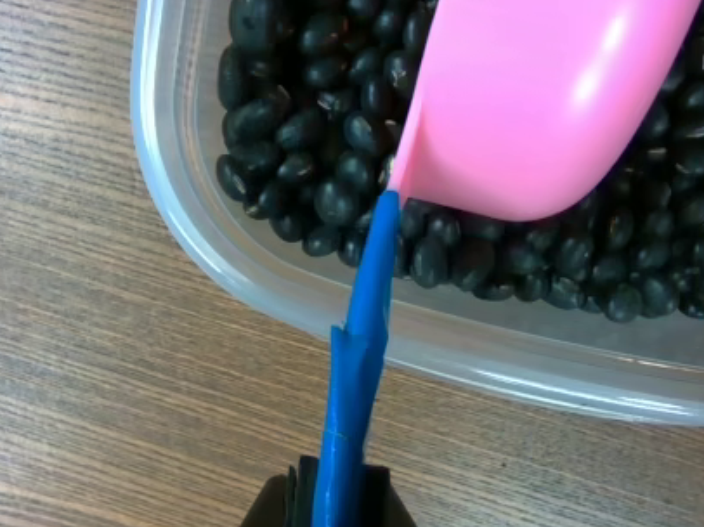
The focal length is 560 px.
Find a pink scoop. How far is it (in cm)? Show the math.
Pixel: (548, 59)
Opposite edges: (425, 57), (642, 117)
Size in pixels = sqrt((642 - 425)^2 + (117 - 57)^2) = 225 px
Physical size ≈ 4.3 cm
Depth = focal length * physical size / size in pixels = 560 * 4.3 / 225 = 10.7 cm
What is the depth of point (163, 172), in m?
0.10
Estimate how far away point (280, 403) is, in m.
0.18
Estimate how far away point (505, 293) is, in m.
0.13
